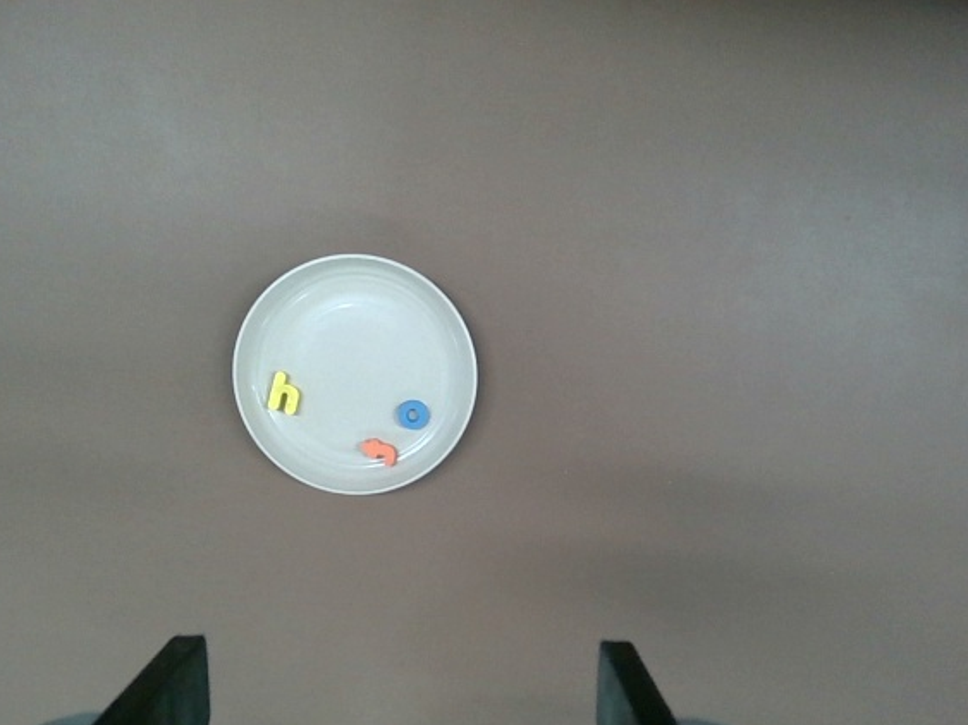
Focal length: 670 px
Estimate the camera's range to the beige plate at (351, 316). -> Roughly 55 cm from the viewpoint.
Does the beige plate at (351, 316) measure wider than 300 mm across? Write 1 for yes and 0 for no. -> 0
